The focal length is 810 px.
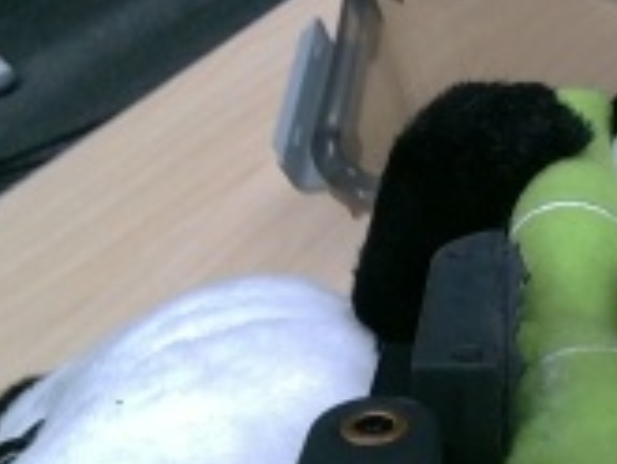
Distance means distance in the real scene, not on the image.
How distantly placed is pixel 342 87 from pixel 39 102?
1541 mm

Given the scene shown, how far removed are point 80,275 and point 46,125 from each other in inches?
51.10

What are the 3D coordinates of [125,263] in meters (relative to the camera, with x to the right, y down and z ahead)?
(-0.094, 0.018, 0.471)

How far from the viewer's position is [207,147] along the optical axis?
51.6 cm

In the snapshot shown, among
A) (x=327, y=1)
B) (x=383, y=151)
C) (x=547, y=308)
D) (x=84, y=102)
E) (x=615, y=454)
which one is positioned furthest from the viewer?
(x=84, y=102)

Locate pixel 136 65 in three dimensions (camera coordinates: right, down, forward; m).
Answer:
(-0.328, -0.331, 1.760)

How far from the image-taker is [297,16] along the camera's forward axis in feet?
1.91

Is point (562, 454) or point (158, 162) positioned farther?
point (158, 162)

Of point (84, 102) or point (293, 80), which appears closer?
point (293, 80)

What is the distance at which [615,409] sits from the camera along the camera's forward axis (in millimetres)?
72

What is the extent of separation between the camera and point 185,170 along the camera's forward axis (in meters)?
0.51

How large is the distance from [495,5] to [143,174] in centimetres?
23.9

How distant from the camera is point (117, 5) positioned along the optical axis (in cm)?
192.8

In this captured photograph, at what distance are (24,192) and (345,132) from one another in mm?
290

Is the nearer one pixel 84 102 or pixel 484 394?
pixel 484 394

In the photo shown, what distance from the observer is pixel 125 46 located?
71.53 inches

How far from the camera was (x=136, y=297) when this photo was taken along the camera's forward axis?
451 mm

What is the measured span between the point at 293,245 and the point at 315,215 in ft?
0.07

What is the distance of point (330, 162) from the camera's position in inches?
11.22

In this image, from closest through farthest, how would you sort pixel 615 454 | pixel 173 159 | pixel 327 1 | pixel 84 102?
pixel 615 454, pixel 173 159, pixel 327 1, pixel 84 102

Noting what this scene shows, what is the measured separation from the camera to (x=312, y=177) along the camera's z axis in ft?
1.05

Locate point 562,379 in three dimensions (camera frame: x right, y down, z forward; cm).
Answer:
(2.5, 1.5, 7.9)

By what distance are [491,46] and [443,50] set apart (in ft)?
0.08
